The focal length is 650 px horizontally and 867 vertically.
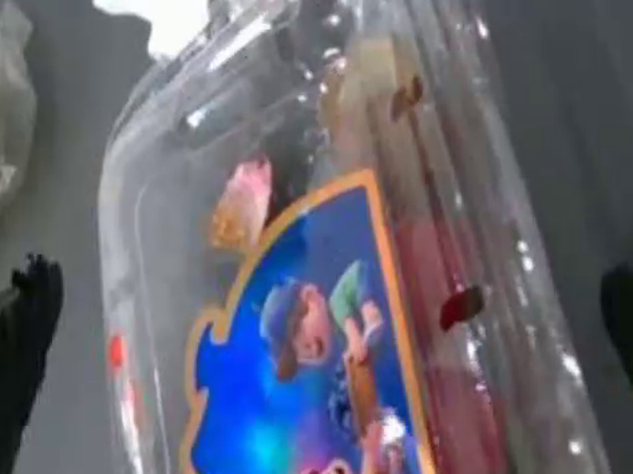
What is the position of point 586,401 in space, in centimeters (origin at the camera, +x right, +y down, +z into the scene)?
(5.5, 2.5, 13.3)

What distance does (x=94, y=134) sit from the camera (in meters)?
0.225

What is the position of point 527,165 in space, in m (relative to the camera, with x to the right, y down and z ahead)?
(0.047, -0.012, 0.147)

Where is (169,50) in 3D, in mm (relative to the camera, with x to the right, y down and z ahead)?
(-40, -38, 177)

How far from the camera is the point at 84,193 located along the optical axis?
22.3 cm

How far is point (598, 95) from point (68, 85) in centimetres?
18.1

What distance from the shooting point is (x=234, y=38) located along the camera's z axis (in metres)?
0.167

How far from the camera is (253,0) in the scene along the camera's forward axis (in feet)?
0.550

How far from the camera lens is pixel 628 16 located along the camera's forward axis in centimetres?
14.2

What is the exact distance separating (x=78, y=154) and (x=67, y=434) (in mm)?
74

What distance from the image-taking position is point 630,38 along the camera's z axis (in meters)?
0.141

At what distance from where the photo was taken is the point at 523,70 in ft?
0.496

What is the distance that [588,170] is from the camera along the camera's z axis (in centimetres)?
14.0

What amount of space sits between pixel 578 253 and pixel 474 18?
0.050 meters

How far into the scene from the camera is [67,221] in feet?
0.738
